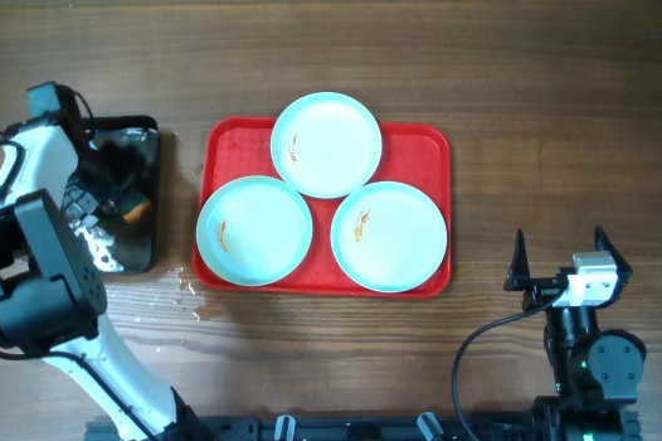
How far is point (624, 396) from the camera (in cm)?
57.5
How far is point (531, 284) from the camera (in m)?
0.690
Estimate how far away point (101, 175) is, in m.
0.794
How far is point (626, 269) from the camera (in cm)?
68.5
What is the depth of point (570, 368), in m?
0.637
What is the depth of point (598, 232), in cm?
73.1
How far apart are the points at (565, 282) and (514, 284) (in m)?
0.059
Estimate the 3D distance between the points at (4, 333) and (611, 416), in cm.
62.8
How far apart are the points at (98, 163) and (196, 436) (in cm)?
38.4
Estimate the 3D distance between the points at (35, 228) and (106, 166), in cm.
32.8
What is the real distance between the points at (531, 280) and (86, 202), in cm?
62.9
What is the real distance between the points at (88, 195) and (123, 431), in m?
0.362
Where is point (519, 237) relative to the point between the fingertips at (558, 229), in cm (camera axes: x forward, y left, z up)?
-1.1, 5.4, -1.0
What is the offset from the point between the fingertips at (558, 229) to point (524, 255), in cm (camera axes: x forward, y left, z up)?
-3.1, 5.4, -3.1
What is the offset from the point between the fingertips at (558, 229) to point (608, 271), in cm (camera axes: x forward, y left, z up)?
-3.6, -4.9, -5.1
